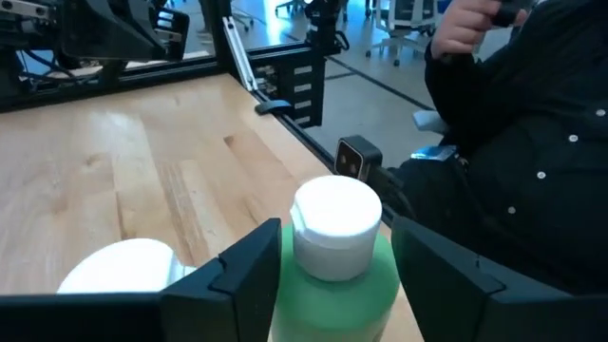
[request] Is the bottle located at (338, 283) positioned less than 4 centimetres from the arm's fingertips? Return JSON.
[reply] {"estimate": true}
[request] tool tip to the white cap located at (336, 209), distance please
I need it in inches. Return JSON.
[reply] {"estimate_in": 0.6}
